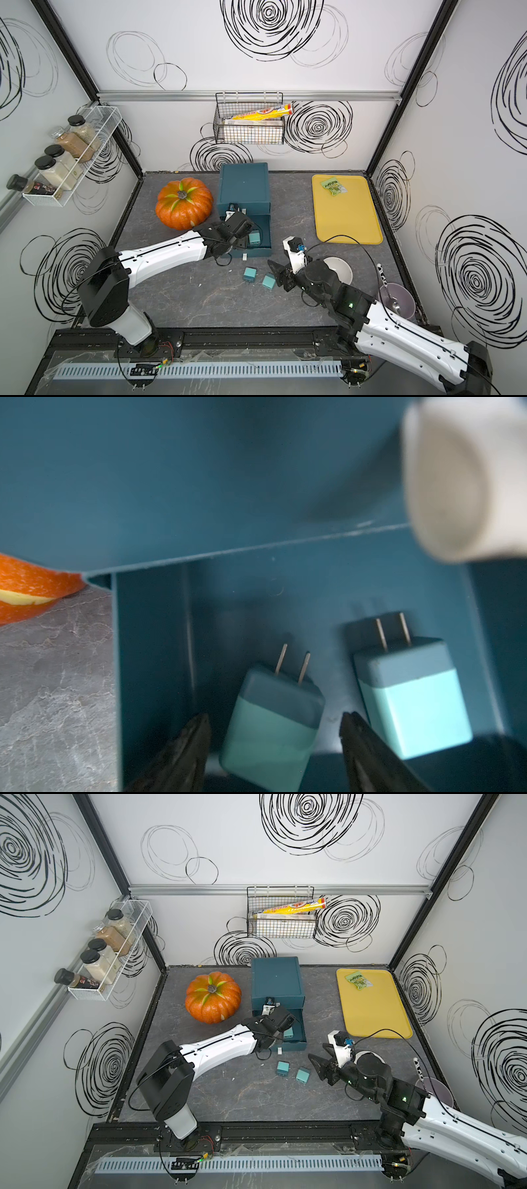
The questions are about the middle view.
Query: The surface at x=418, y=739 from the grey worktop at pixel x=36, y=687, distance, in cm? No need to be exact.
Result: The distance is about 31 centimeters.
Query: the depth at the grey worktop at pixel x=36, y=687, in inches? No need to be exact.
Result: The depth is 9 inches.
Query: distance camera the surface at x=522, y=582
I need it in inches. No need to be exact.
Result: 4 inches.
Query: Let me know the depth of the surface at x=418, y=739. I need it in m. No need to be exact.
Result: The depth is 0.10 meters.
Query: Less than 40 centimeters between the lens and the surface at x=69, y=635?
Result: yes
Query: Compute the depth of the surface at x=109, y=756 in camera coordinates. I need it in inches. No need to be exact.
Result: Its depth is about 8 inches.
